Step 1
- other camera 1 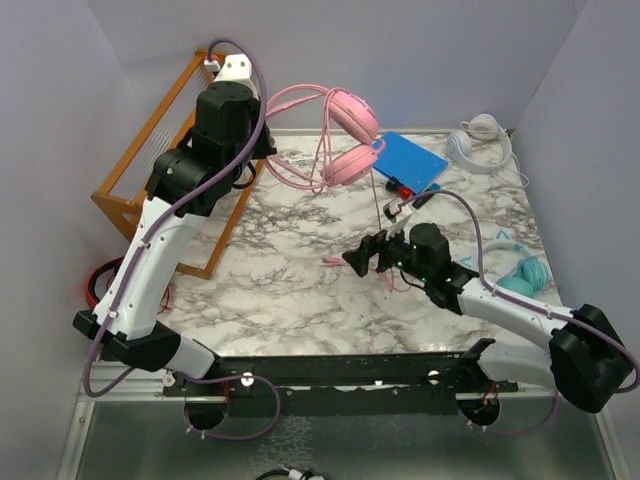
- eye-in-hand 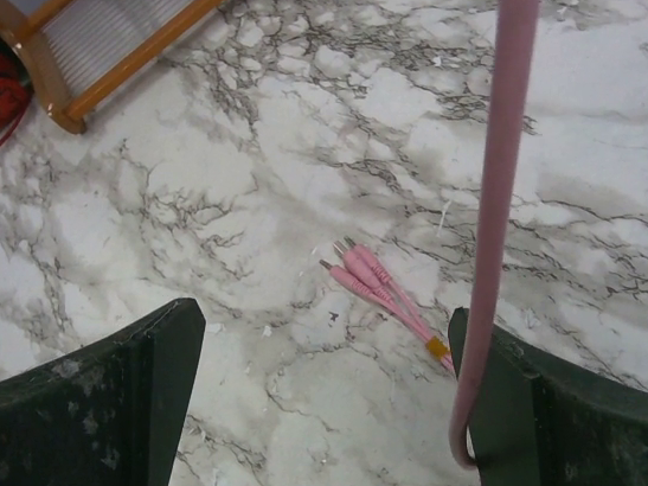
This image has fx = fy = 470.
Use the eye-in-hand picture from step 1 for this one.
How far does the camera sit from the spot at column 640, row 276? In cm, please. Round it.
Roughly 24 cm.
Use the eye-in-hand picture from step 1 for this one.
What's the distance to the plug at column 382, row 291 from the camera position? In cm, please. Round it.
About 28 cm.
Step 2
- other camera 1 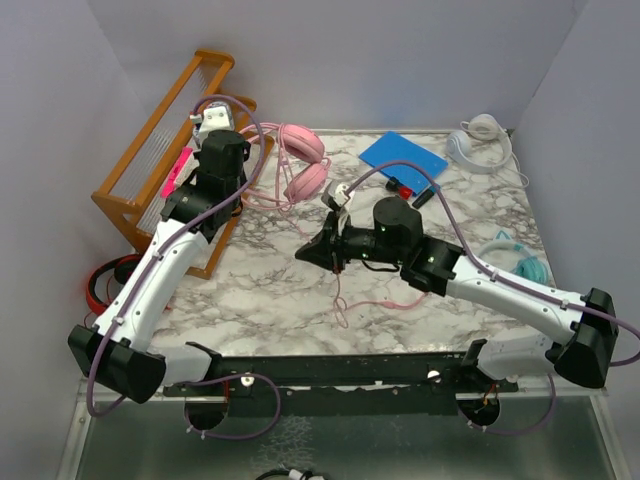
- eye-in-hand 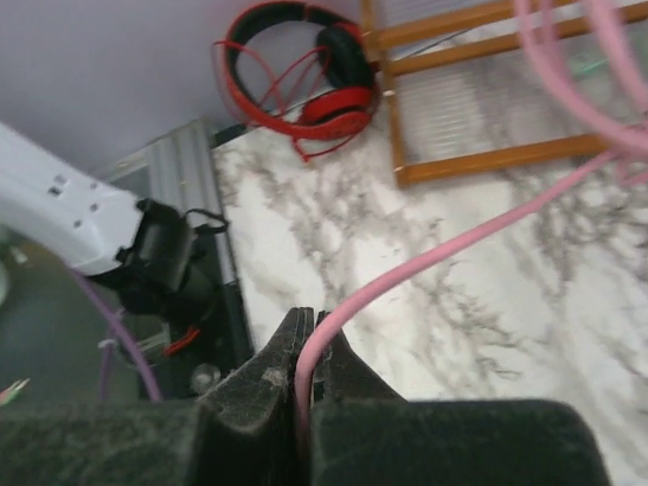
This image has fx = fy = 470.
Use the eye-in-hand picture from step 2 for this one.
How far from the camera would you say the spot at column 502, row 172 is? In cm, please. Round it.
It's about 48 cm away.
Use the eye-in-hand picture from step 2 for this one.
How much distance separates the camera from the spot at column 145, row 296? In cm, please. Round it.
Approximately 40 cm.
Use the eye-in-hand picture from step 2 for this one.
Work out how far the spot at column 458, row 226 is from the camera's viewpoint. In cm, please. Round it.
46 cm or so.
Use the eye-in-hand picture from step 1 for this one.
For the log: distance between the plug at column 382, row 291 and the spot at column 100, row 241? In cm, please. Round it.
About 25 cm.
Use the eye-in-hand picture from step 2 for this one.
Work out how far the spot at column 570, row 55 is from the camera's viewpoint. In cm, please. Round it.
51 cm from the camera.
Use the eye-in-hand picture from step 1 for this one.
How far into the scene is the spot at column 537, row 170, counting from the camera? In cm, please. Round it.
About 28 cm.
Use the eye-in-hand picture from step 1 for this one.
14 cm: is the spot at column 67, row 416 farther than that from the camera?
no
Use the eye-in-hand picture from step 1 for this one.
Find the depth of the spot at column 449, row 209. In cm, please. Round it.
Depth: 29 cm.
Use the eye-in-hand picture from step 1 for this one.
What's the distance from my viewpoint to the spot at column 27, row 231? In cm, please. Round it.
About 43 cm.
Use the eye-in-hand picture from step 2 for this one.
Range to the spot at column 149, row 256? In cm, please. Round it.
Looks like 39 cm.
